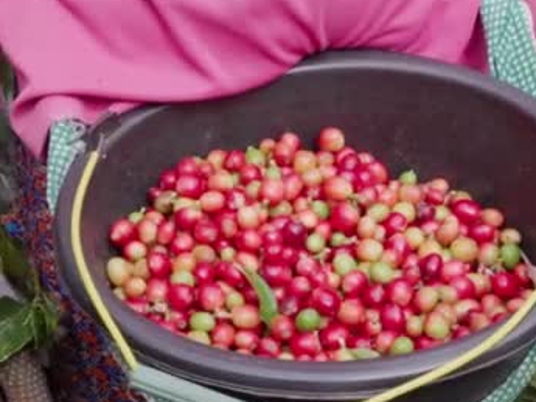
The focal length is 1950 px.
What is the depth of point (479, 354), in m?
1.026
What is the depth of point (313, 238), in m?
1.216
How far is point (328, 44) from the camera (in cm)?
121.1
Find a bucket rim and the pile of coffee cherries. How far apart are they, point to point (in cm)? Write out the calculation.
Bucket rim: pixel (386, 367), depth ≈ 101.5 cm
Pile of coffee cherries: pixel (316, 255), depth ≈ 121.3 cm
Difference in the image plane ≈ 6.8 cm
Depth difference = 121.3 - 101.5 = 19.8 cm
Total distance = sqrt(difference in the image plane^2 + depth difference^2) = sqrt(6.8^2 + 19.8^2) = 20.9 cm
